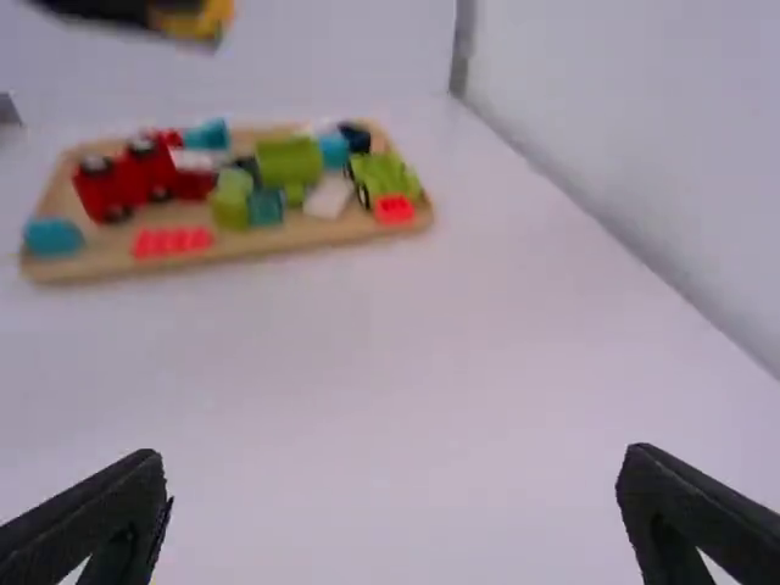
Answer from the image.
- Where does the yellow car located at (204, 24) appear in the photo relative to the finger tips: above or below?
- above
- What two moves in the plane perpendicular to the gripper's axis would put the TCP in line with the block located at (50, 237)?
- 295 mm left / 57 mm down
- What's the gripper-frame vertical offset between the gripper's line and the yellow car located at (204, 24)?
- 91 mm up
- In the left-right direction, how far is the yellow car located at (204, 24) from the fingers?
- 87 mm left
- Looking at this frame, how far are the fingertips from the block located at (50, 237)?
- 437 mm
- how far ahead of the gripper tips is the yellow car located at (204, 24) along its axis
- 178 mm
